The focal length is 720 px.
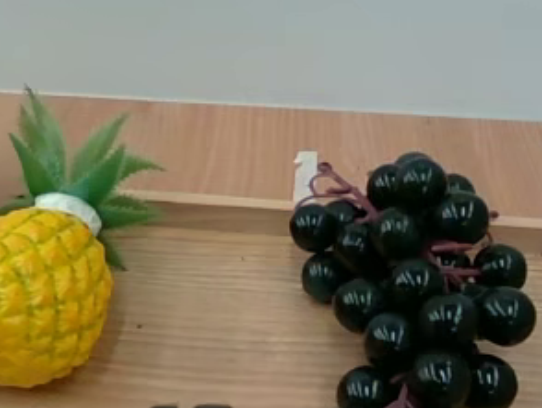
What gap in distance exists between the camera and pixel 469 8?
17.25 inches

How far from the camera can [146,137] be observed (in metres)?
0.45

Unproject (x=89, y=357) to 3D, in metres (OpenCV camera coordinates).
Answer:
(-0.071, 0.060, 0.277)

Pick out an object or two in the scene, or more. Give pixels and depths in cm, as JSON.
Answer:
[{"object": "yellow pineapple", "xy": [28, 298], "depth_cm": 23.2}]

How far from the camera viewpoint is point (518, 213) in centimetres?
38.6

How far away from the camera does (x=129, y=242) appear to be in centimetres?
34.1

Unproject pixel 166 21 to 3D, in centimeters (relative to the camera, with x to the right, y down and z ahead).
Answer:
(-6.6, -11.5, 45.9)

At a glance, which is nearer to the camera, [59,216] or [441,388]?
[441,388]

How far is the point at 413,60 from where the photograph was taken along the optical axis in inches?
18.09

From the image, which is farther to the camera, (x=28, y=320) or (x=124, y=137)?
(x=124, y=137)

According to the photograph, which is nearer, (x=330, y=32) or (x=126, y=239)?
(x=126, y=239)

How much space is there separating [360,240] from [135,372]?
4.00 inches

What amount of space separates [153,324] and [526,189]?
9.05 inches

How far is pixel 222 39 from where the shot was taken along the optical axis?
46.2cm

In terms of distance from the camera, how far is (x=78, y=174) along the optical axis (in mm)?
304

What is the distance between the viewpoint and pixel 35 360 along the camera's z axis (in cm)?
23.8

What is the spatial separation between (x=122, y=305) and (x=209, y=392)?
63mm

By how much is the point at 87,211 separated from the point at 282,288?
0.09 metres
